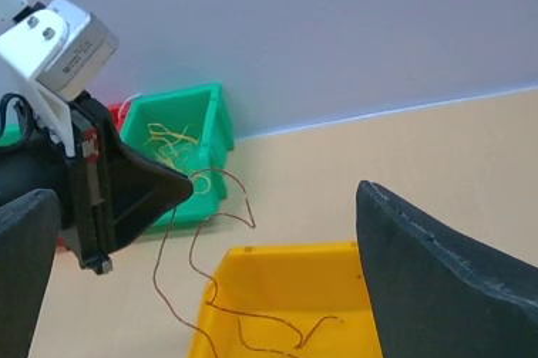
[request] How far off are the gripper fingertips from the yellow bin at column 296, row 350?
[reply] ~14.2 inches
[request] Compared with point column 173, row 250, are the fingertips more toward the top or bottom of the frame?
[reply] top
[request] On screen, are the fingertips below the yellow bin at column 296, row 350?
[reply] no
